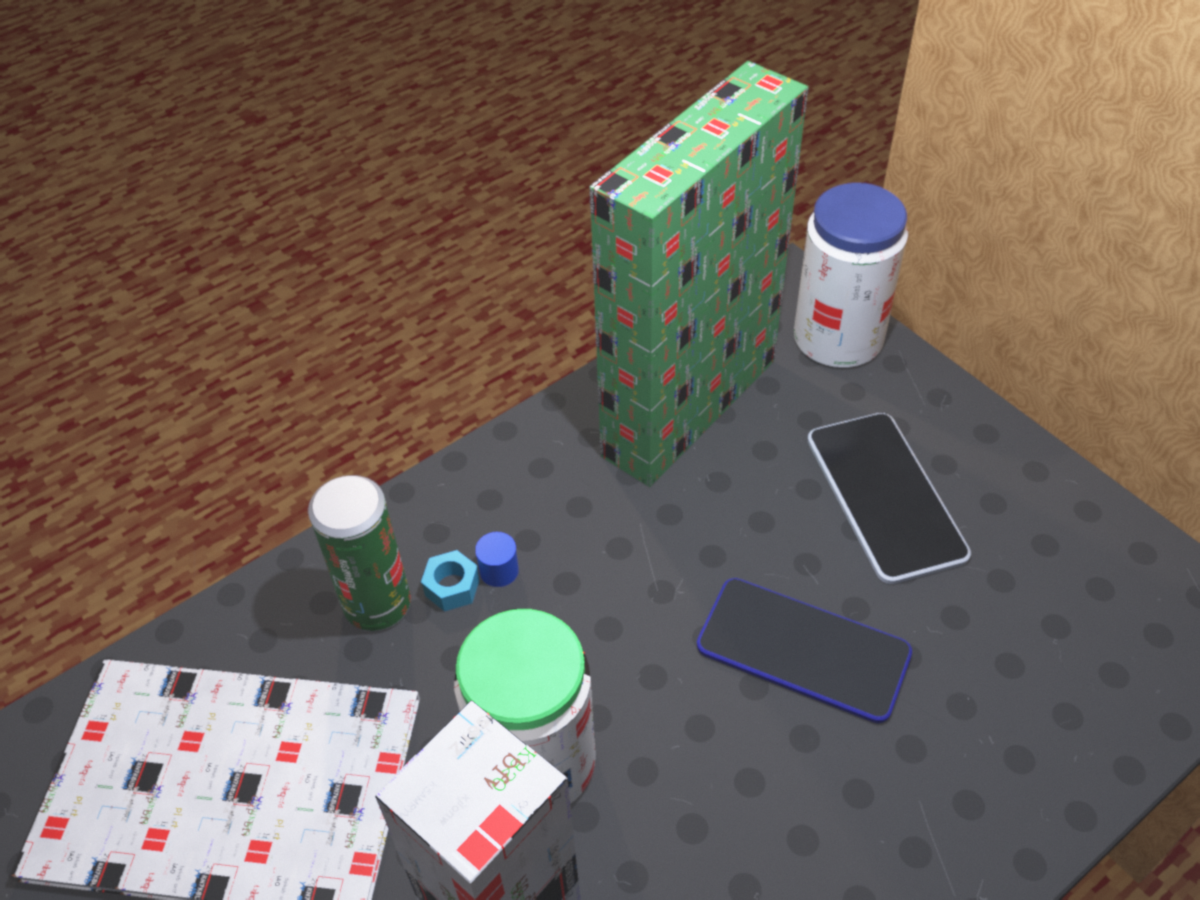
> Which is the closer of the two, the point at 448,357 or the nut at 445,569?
Should be the nut at 445,569.
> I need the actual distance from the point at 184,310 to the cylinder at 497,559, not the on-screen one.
Roughly 1520 mm in a straight line.
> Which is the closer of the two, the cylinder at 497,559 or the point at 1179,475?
The cylinder at 497,559, by the look of it.
